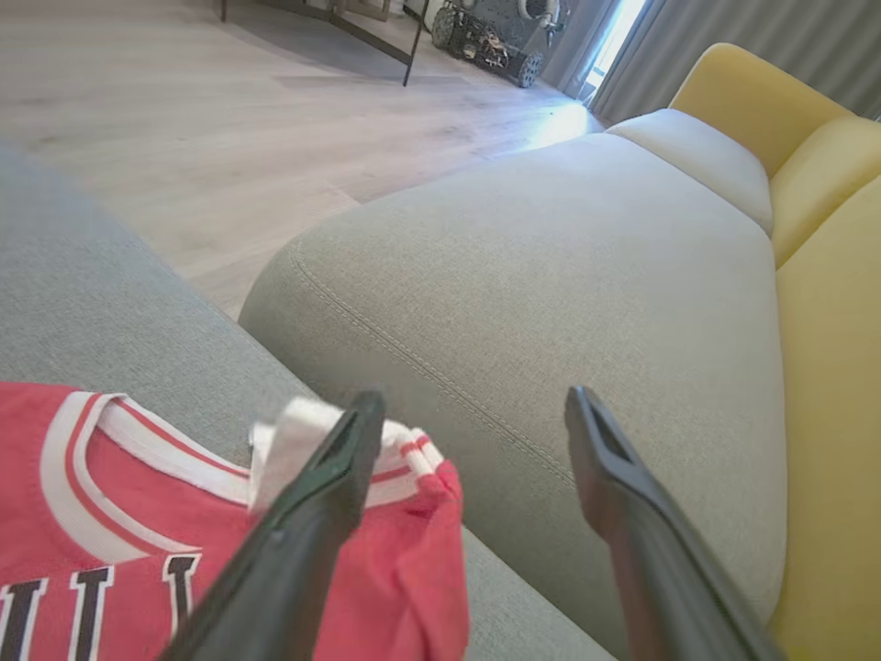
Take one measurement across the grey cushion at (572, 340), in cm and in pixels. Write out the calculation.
True size ≈ 51.5 cm
Opposite edges: (406, 191), (784, 531)
Apparent size = √((784 − 406)² + (531 − 191)²) = 508 px
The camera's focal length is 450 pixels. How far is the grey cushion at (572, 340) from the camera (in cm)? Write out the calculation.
Distance = focal length × true size / apparent size = 450 × 51.5 / 508 = 45.6 cm
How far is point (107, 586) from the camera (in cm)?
15.2
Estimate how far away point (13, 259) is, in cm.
25.4
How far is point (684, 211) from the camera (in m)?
0.849
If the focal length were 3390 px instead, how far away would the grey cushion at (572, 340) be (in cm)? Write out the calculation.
Distance = focal length × true size / apparent size = 3390 × 51.5 / 508 = 343.7 cm
